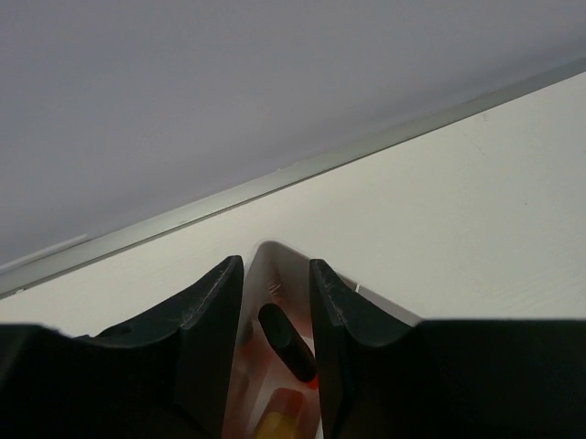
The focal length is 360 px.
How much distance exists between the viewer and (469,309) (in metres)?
0.273

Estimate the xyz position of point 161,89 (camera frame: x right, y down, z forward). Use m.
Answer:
(-0.089, -0.094, 0.247)

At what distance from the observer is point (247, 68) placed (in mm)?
261

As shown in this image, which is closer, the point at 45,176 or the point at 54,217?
the point at 45,176

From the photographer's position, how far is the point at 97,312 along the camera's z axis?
11.21 inches

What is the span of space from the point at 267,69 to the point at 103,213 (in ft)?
0.631

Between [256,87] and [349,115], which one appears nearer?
[256,87]

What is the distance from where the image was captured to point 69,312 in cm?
28.6

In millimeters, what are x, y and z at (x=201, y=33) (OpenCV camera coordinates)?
(-56, -122, 226)

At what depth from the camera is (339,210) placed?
32.5cm

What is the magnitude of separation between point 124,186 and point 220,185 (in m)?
0.086

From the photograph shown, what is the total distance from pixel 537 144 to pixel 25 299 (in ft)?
1.616

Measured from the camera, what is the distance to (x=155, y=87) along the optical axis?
9.59 inches

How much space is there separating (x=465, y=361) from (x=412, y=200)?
0.312 metres

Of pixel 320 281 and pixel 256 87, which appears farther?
pixel 256 87

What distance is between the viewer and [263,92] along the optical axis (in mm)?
286

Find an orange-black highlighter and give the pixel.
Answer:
(286, 343)

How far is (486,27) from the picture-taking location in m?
0.333
